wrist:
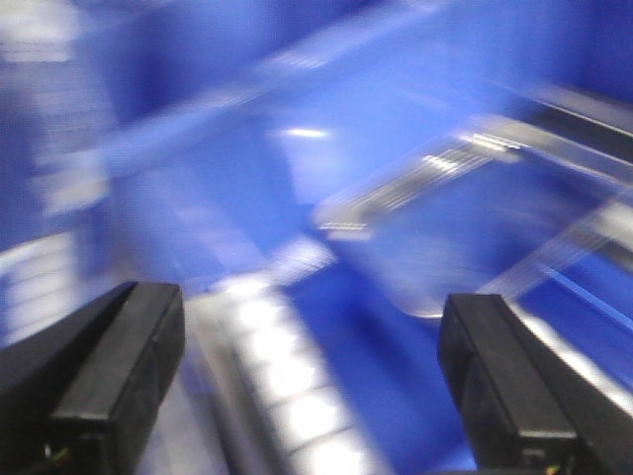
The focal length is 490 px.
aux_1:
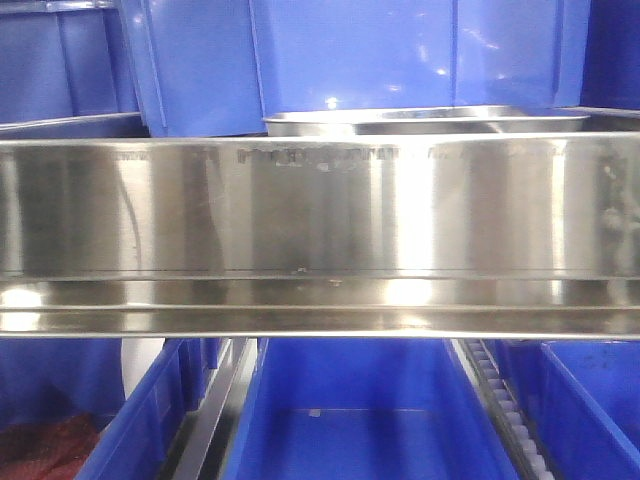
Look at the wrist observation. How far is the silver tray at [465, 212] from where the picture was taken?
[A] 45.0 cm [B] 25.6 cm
A
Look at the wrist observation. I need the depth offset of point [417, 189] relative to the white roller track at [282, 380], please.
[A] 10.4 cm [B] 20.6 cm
A
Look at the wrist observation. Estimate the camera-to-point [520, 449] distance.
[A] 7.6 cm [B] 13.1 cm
A
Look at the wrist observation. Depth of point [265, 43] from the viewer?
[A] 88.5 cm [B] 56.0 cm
B
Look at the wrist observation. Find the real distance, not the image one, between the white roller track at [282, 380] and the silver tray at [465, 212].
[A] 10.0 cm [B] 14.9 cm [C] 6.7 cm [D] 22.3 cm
D
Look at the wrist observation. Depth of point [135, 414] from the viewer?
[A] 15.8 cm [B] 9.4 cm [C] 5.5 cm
B
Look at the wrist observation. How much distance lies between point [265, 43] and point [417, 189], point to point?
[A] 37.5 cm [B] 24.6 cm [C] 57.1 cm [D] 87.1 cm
B
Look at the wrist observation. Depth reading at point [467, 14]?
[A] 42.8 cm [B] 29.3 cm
A
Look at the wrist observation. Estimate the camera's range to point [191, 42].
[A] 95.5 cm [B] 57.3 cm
B
